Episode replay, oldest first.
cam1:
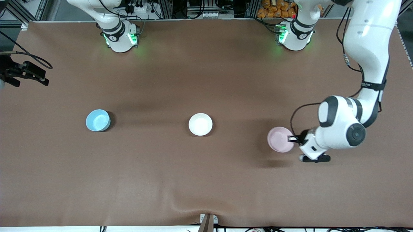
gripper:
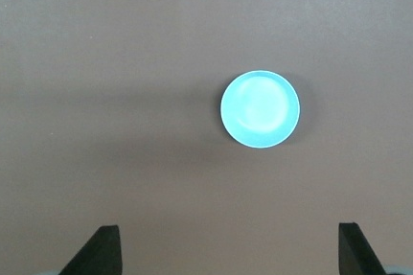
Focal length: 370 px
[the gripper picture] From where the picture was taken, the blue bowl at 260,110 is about 60 cm away.
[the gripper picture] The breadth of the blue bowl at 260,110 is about 13 cm.
